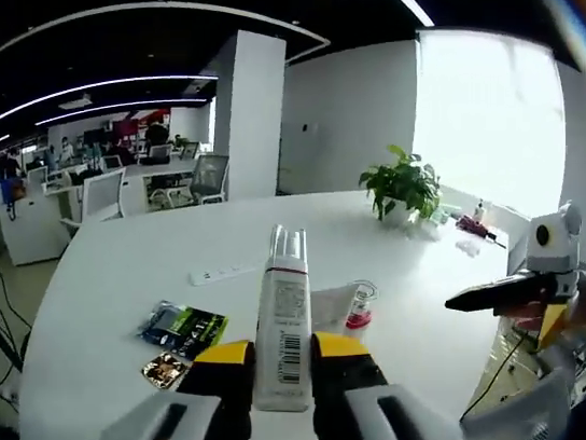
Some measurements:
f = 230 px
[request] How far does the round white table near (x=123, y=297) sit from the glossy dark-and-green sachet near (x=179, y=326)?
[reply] approx 18.1 centimeters
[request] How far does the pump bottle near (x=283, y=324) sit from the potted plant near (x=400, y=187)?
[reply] approx 92.9 centimeters
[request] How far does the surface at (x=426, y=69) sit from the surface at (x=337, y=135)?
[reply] approx 156.1 centimeters
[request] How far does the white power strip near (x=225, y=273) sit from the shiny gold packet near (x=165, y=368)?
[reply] approx 29.7 centimeters
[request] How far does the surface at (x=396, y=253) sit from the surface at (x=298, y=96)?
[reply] approx 352.3 centimeters
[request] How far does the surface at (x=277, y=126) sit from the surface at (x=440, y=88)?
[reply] approx 216.0 centimeters
